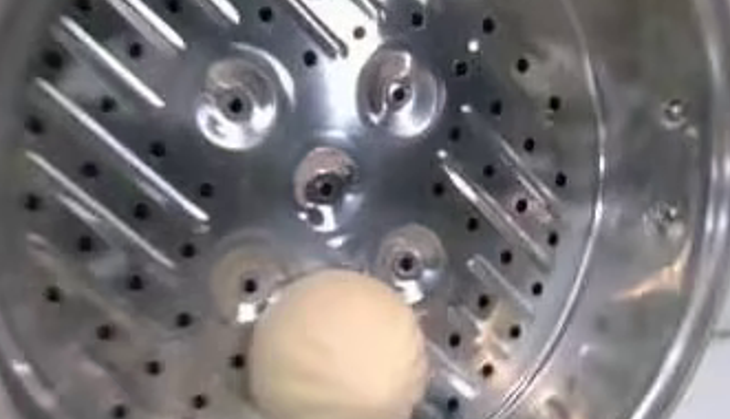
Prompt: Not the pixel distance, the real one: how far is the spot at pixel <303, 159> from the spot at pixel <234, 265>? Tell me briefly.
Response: Around 52 millimetres.

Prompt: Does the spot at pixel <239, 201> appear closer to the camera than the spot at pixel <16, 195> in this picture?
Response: no

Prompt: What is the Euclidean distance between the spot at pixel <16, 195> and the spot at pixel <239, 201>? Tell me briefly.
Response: It's about 86 millimetres.

